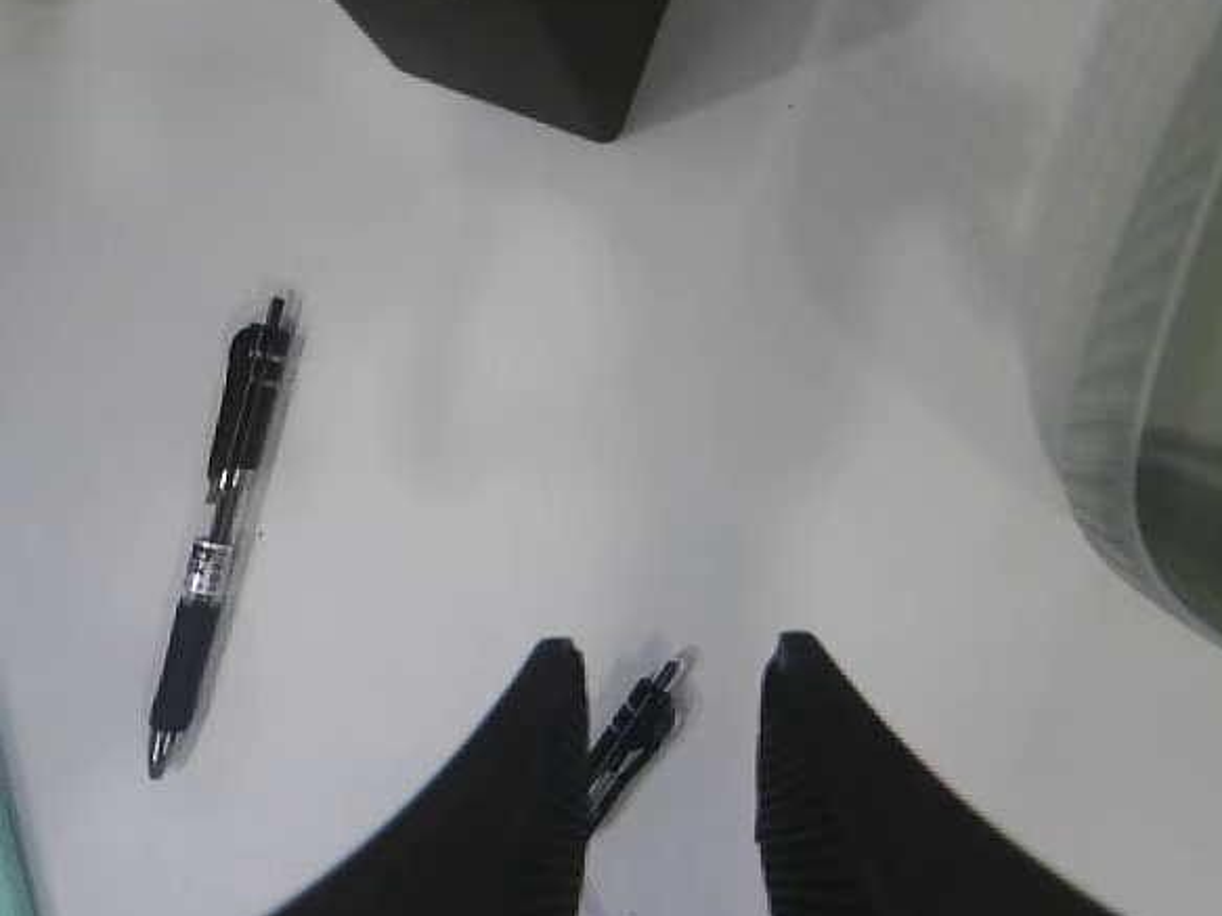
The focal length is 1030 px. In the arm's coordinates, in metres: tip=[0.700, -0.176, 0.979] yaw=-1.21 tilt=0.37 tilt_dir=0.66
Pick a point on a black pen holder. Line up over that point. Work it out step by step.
Black pen holder: at (556, 55)
Where the gripper would land: (725, 493)
Offset right in the picture ≈ -0.037 m
Offset up in the picture ≈ 0.107 m
Picture right, in the arm's axes = (cos(yaw), sin(yaw)) = (cos(-1.21), sin(-1.21)) = (0.353, -0.936)
Picture up, in the arm's axes = (-sin(yaw), cos(yaw)) = (0.936, 0.353)
Move = offset right × picture right + offset up × picture up = -0.037 × (0.353, -0.936) + 0.107 × (0.936, 0.353) = (0.087, 0.072) m
Target = tip + move = (0.700, -0.176) + (0.087, 0.072) = (0.787, -0.104) m
Length of the move = √(0.087² + 0.072²) = 0.113 m
Lined up before the move (within 0.02 m)? 0.113 ≥ 0.02, so no
